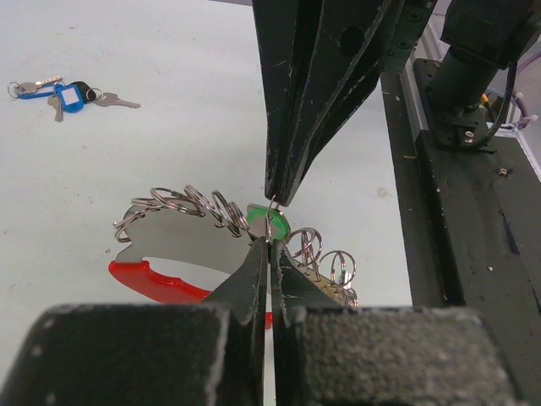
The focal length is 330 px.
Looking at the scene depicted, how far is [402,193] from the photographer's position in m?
0.351

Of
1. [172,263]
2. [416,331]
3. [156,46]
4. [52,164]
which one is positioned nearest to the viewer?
[416,331]

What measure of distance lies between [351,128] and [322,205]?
4.96 inches

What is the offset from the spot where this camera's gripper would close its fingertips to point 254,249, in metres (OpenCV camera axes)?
(-0.006, -0.001, -0.024)

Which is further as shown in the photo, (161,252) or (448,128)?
(448,128)

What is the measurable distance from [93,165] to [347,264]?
0.868 feet

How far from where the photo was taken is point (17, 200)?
29.6 cm

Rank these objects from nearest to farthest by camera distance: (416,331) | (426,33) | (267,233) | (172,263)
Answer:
(416,331) < (267,233) < (172,263) < (426,33)

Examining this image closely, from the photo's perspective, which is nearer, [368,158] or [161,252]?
[161,252]

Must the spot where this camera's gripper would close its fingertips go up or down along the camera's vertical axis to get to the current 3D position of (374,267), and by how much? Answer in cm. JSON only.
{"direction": "down", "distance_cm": 3.5}

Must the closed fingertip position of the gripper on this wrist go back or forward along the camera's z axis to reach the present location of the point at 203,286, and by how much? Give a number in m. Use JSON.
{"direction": "forward", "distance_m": 0.109}

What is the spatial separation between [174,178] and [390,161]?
0.759 ft

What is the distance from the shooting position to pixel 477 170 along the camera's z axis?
35.9cm

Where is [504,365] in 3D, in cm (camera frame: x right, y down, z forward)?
(2.2, 1.5, 3.1)

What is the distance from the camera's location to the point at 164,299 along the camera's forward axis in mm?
208

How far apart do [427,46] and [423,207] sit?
1.110 ft

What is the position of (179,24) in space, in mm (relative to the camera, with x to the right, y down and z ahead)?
(-149, -288, 522)

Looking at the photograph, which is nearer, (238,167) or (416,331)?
(416,331)

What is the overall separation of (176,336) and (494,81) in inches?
22.73

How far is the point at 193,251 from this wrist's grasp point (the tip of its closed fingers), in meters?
0.047

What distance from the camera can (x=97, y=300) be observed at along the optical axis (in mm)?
245

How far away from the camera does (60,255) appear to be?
10.50 inches

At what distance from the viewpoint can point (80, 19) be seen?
50.5 cm

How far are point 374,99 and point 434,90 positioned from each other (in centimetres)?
7.6

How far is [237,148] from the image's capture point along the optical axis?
35.9cm

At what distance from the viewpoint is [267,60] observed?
0.126 m

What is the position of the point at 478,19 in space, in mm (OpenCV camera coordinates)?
(211, -192, 337)
